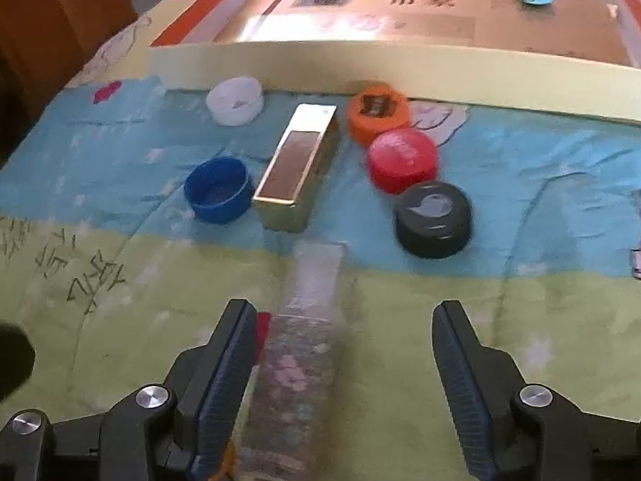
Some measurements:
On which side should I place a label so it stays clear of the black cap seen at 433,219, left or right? Left
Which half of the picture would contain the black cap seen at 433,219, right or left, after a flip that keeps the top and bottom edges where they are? Left
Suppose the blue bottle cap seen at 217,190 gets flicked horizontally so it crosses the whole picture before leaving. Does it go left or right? Right
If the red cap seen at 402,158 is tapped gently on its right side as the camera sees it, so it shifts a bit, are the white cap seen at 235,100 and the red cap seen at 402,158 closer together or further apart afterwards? Closer together
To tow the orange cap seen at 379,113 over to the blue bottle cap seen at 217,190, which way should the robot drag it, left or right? Left
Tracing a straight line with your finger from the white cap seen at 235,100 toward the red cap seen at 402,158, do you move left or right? Right
